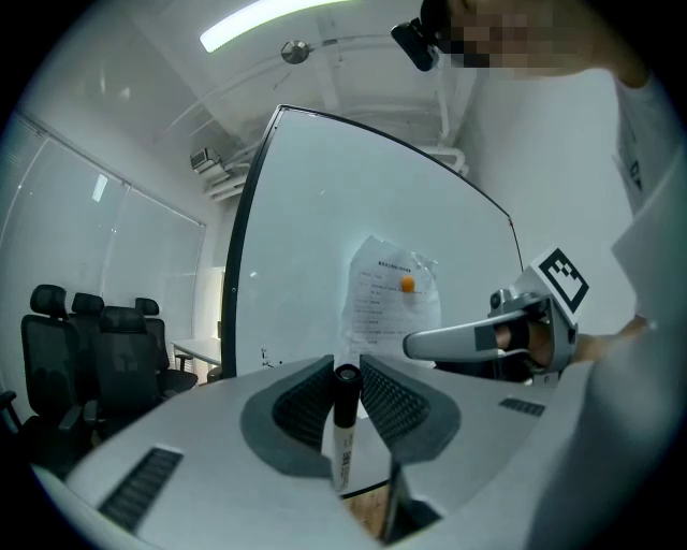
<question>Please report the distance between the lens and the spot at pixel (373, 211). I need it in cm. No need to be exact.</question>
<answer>about 30cm</answer>
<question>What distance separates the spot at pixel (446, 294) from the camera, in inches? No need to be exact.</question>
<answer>about 13in</answer>
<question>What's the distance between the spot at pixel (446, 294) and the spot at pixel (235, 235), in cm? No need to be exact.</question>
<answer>about 41cm</answer>
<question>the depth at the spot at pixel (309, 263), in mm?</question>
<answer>about 237mm</answer>
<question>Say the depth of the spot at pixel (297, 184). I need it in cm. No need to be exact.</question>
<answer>about 26cm</answer>
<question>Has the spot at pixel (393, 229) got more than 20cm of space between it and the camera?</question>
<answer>yes</answer>
